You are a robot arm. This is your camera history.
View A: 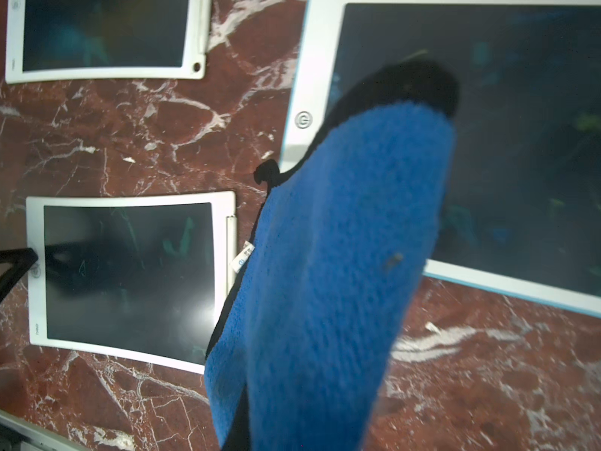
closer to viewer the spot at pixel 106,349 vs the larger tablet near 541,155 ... the larger tablet near 541,155
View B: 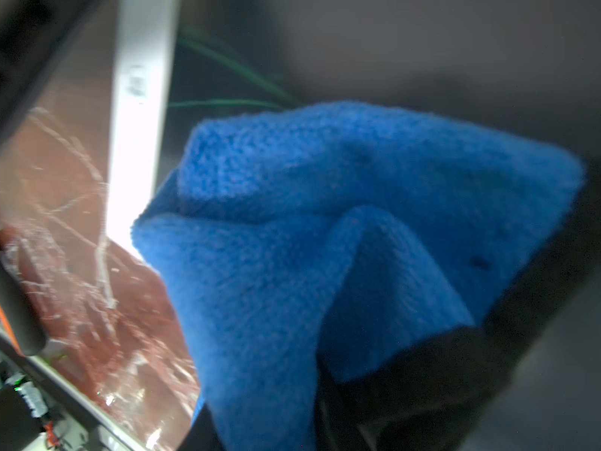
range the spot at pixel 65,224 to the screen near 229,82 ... 0.153 metres
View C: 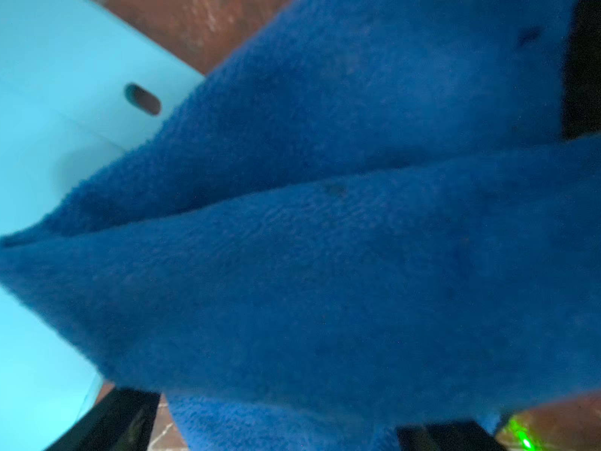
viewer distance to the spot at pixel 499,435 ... 0.129 metres
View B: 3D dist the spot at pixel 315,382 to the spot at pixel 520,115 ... 0.075 metres
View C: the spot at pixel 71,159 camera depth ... 0.062 metres
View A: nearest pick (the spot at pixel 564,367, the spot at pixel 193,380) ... the spot at pixel 564,367
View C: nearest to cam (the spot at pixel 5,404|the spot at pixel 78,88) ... the spot at pixel 78,88
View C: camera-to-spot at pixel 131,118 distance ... 0.060 metres
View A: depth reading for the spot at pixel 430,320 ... 0.204 metres
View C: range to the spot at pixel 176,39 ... 0.057 metres
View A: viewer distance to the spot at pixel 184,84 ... 0.223 metres
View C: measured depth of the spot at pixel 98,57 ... 0.055 metres
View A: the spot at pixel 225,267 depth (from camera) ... 0.220 metres
